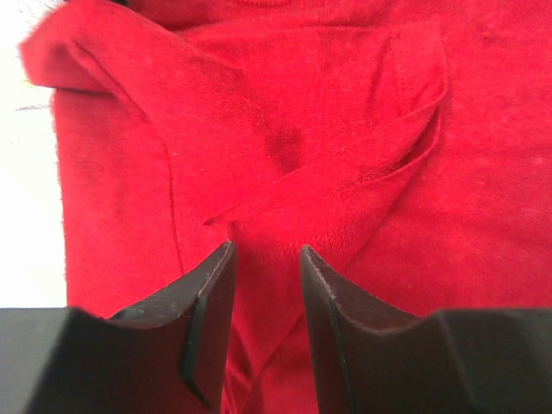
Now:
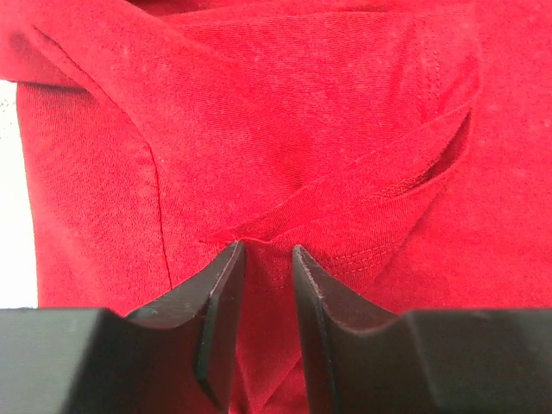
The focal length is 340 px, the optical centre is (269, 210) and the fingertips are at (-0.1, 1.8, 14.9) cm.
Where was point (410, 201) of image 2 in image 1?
[388, 183]
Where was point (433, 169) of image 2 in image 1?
[407, 157]
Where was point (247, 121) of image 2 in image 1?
[248, 117]
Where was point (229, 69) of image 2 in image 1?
[234, 74]
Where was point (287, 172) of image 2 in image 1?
[282, 161]
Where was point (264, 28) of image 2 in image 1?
[263, 40]
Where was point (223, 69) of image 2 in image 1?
[229, 74]
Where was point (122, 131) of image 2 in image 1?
[142, 128]
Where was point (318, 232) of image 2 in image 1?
[309, 211]
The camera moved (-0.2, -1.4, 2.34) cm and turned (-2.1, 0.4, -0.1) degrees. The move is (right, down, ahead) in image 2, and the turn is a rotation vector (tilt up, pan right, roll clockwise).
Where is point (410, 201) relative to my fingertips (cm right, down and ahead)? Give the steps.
In image 1: (388, 183)
Lens distortion: small
Without the rotation = (388, 183) rotated by (2.1, -0.4, 0.1) degrees = (386, 171)
Shift in y = 171 - 201 = -30 px
Pixels from centre = 171 - 210 = -39 px
Depth = (focal length · move down - pixels from centre · move ahead) / shift = (340 · (-1.4) - (-39) · 2.34) / (-30) = (-476 - (-91.26)) / (-30) = -384.74 / (-30) = 12.8 cm
Right of the camera = (x - centre x) · depth / focal length = (410 - 269) · 12.8 / 340 = 5.3 cm
Down from the camera = (y - centre y) · depth / focal length = (201 - 210) · 12.8 / 340 = -0.3 cm
From the fingertips = (right, down, depth) - fingertips = (5.3, -0.3, 12.8) - (-0.1, 1.8, 14.9) = (5.4, -2.1, -2.1) cm
If I closed now, would that point be between the fingertips? no
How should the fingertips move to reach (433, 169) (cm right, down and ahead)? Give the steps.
In image 1: (407, 157)
Lens distortion: small
Without the rotation = (407, 157) rotated by (2.1, -0.4, 0.1) degrees = (405, 145)
Shift in x = 405 - 433 = -28 px
Pixels from centre = 405 - 269 = 136 px
Depth = (focal length · move right - pixels from centre · move ahead) / shift = (340 · (-0.2) - 136 · 2.34) / (-28) = (-68 - 318.24) / (-28) = -386.24 / (-28) = 13.8 cm
Right of the camera = (x - centre x) · depth / focal length = (433 - 269) · 13.8 / 340 = 6.7 cm
Down from the camera = (y - centre y) · depth / focal length = (169 - 210) · 13.8 / 340 = -1.7 cm
From the fingertips = (right, down, depth) - fingertips = (6.7, -1.7, 13.8) - (-0.1, 1.8, 14.9) = (6.8, -3.5, -1.1) cm
If I closed now, would that point be between the fingertips? no
